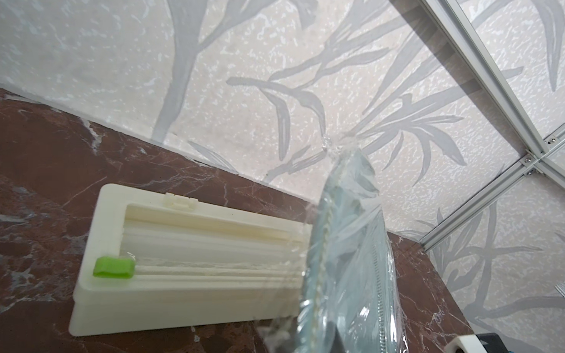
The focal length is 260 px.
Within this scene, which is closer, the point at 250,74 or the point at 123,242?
the point at 123,242

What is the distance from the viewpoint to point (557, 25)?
0.442 meters

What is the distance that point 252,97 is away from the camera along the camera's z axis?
1.438 feet

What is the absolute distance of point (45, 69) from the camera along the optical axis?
371 millimetres

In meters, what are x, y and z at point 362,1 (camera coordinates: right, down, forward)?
(0.119, -0.237, 0.377)

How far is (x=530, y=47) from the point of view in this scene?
46.0 centimetres

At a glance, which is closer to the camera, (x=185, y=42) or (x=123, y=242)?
(x=123, y=242)

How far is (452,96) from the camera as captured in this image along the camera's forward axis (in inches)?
19.83

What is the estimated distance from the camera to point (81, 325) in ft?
0.665

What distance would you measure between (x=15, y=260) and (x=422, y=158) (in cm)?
67.3

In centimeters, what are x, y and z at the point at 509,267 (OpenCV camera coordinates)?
(60.8, 22.6, 61.9)

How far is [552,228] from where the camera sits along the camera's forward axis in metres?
0.570

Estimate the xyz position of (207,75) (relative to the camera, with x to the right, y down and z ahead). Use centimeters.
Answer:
(-10.9, -14.0, 40.7)

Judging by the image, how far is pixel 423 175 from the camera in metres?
0.634

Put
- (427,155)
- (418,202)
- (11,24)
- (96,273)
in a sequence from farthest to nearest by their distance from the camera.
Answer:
(418,202)
(427,155)
(11,24)
(96,273)

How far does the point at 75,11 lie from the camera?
0.340 m

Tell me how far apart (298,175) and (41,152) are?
384 mm

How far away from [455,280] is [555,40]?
60.3cm

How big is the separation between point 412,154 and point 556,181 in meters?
0.381

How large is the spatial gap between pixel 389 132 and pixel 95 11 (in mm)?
494

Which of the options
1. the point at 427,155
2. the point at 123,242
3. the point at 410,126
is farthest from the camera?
the point at 427,155

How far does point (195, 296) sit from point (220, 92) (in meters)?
0.300

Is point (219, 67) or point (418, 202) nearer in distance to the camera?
point (219, 67)
